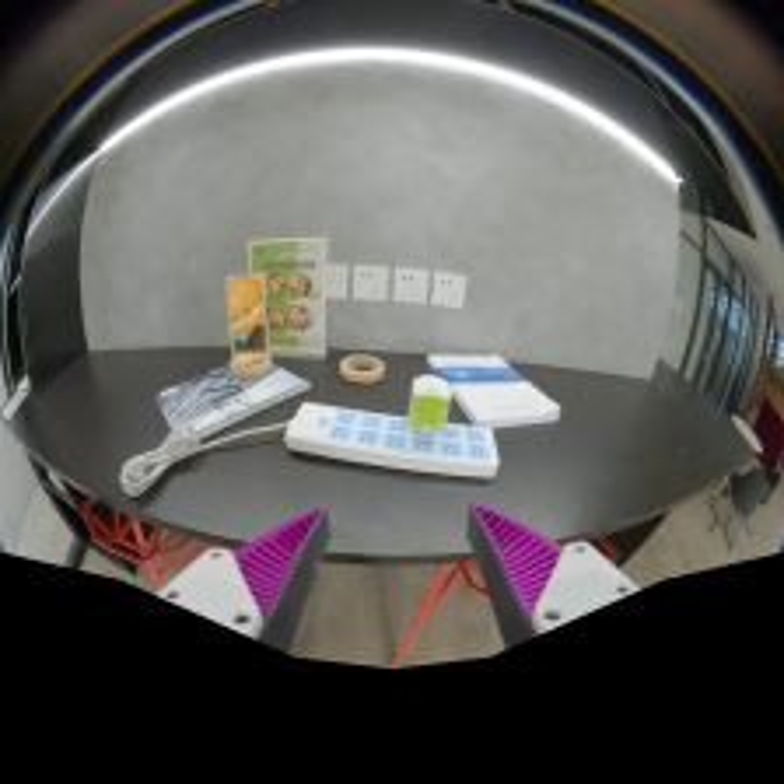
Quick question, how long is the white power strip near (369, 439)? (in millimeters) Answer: 322 mm end to end.
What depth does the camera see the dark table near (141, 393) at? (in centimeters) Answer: 55.0 cm.
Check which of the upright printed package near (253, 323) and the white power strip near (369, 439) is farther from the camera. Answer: The upright printed package, I'd say.
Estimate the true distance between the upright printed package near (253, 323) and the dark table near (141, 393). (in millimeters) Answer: It comes to 347 mm.
